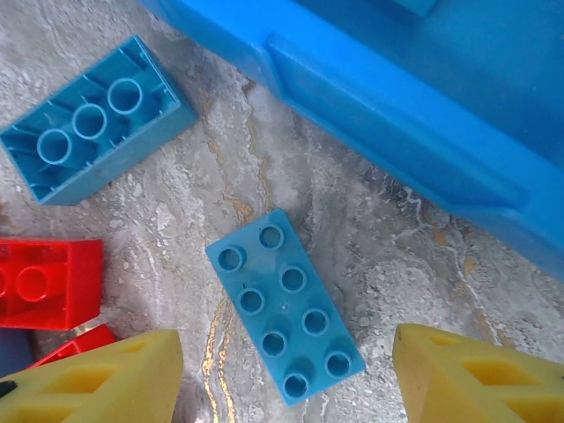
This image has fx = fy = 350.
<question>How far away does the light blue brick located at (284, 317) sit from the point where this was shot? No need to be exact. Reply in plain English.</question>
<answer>12 centimeters or so.</answer>
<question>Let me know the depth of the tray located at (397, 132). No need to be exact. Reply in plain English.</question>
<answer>9 centimeters.</answer>
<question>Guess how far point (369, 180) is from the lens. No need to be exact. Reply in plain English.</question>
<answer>Roughly 14 centimeters.</answer>
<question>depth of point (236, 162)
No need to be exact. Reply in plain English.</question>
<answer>14 centimeters or so.</answer>
